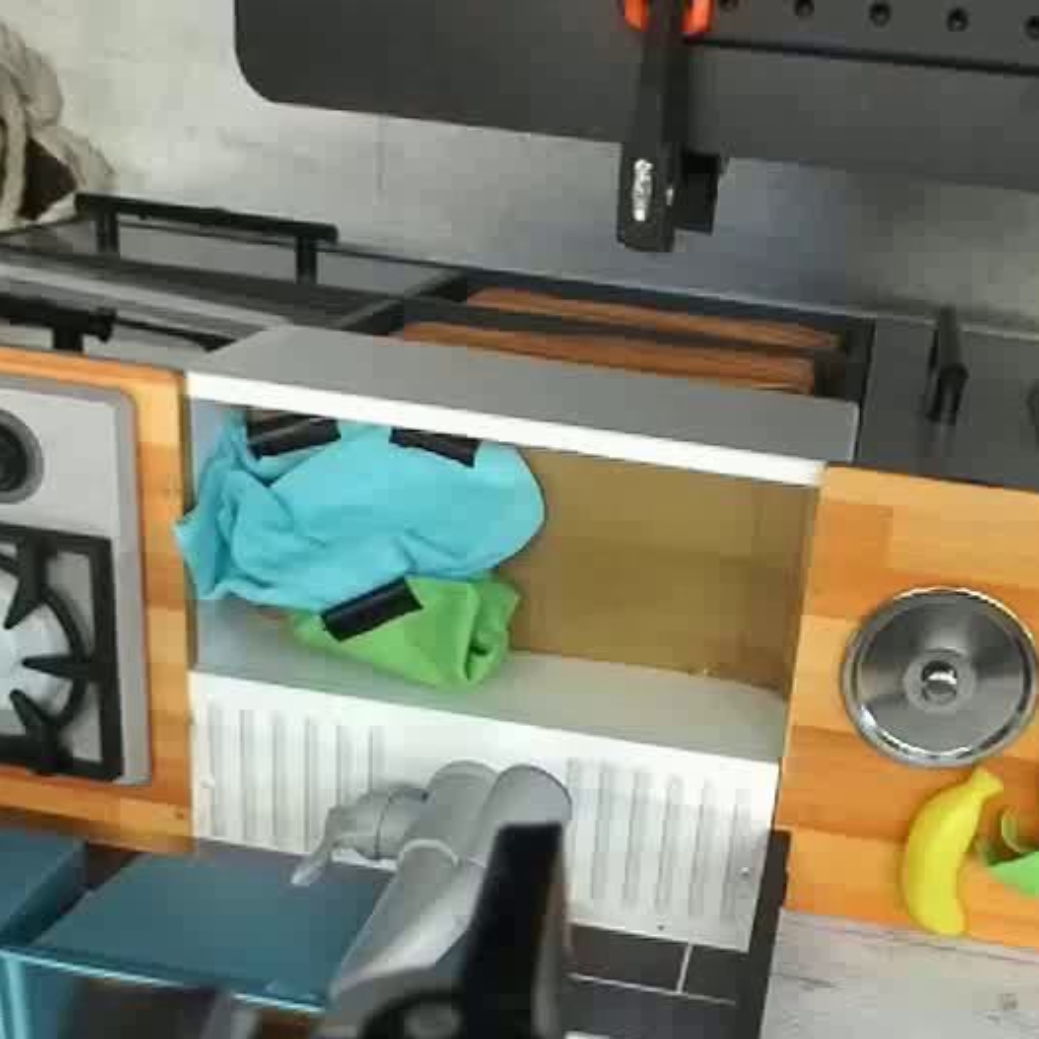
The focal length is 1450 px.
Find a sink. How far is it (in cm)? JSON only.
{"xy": [671, 562], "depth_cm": 83.3}
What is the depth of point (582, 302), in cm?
117.7
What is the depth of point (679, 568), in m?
0.83
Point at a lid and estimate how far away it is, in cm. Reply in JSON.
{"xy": [939, 677], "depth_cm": 72.7}
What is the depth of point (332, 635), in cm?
84.2
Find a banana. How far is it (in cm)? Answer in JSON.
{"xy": [939, 848], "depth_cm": 74.4}
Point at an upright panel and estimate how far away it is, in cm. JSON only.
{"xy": [1014, 1028], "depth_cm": 70.3}
